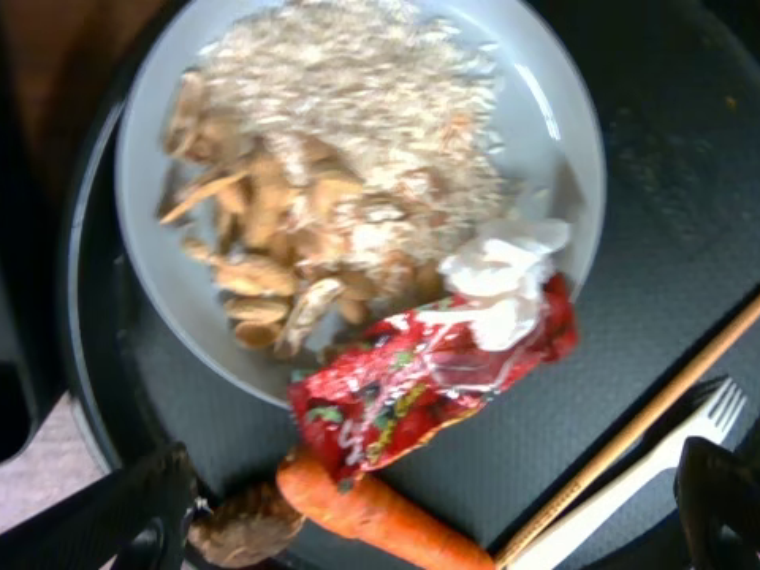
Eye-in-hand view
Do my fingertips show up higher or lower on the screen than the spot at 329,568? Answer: higher
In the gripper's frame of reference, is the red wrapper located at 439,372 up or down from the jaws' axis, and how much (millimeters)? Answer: 54 mm down
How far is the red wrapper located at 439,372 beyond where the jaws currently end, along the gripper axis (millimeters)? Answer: 105 mm
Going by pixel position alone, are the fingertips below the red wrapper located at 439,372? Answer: yes
